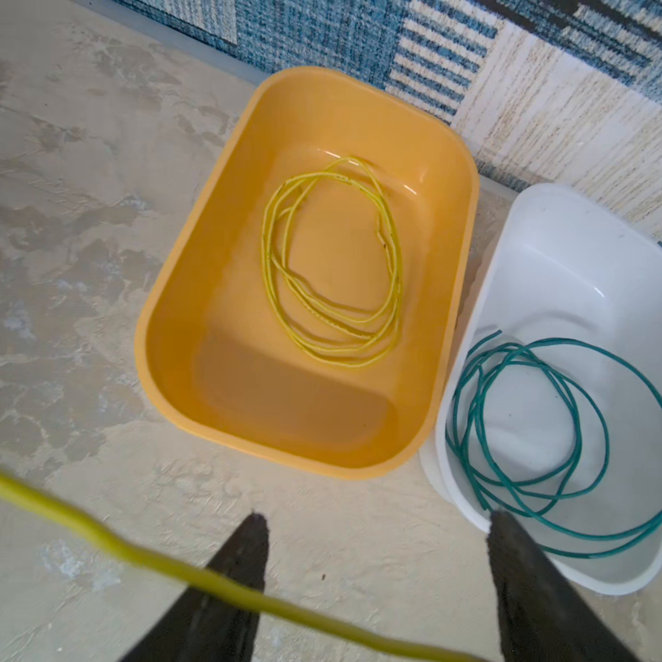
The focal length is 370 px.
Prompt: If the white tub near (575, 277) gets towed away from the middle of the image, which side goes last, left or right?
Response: Left.

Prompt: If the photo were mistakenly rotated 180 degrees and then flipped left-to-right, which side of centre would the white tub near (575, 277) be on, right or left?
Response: Right.

